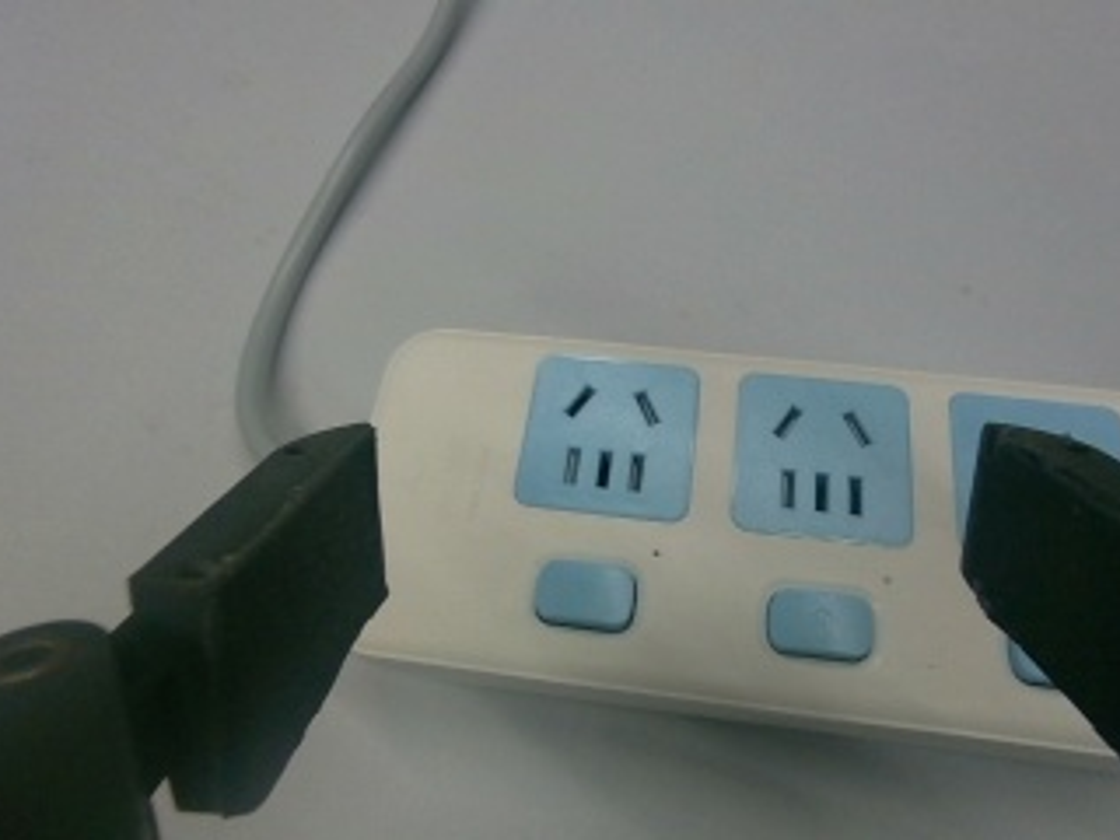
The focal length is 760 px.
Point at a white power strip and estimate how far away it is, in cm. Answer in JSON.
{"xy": [673, 516], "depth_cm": 14.6}
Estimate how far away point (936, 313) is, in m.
0.198
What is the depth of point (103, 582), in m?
0.176
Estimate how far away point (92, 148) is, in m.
0.239
